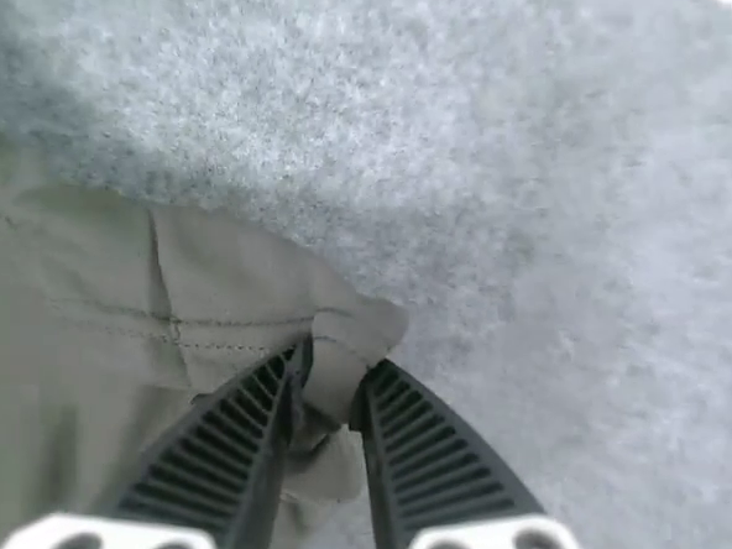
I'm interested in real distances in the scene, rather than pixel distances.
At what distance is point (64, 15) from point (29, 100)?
0.031m

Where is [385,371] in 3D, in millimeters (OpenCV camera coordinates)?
(4, 22, 124)

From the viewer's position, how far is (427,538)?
0.253ft

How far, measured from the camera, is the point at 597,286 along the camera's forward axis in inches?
9.45

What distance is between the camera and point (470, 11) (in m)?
0.221

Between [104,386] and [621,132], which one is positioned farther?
[621,132]

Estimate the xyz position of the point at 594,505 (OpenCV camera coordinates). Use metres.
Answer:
(0.100, 0.101, 0.246)

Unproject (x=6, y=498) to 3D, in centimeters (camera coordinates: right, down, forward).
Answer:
(-10.7, 6.7, 16.8)

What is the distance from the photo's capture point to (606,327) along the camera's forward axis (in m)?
0.242

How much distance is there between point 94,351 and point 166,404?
0.087 feet

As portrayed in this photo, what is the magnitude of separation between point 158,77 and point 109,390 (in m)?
0.105

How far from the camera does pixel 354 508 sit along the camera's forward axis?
0.711 ft

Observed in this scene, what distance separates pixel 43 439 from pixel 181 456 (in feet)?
0.344

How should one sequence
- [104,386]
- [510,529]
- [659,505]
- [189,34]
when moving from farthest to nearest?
[659,505] > [189,34] > [104,386] > [510,529]

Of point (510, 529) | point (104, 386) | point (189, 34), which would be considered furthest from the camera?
point (189, 34)

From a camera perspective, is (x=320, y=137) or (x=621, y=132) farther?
(x=621, y=132)

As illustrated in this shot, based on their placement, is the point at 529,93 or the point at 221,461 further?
the point at 529,93

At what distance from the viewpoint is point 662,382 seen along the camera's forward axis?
252mm

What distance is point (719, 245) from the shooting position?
0.257 metres

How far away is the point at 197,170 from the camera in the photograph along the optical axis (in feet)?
0.646

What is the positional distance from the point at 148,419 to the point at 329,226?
9.0 centimetres

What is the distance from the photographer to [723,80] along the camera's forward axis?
0.254 metres

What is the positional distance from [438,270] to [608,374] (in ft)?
0.303
